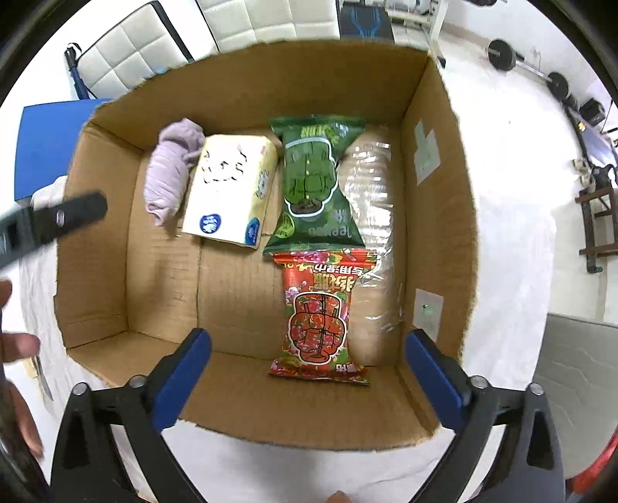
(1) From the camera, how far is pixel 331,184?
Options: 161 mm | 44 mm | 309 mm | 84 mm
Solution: 161 mm
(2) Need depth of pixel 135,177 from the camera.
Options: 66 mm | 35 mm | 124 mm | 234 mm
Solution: 234 mm
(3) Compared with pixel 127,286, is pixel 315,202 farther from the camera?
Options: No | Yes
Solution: No
